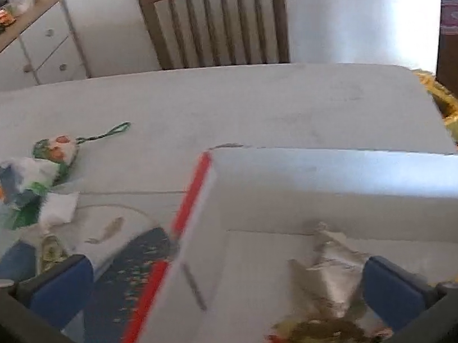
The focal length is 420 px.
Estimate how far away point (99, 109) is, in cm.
68.1
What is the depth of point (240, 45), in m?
1.332
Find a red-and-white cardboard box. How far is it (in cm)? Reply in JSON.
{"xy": [351, 172], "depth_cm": 35.1}
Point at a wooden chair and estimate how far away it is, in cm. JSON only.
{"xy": [217, 14], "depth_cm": 127.7}
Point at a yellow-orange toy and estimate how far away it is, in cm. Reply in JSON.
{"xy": [318, 341], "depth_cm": 28.8}
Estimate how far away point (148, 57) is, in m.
1.469
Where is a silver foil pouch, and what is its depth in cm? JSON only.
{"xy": [333, 268], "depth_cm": 33.0}
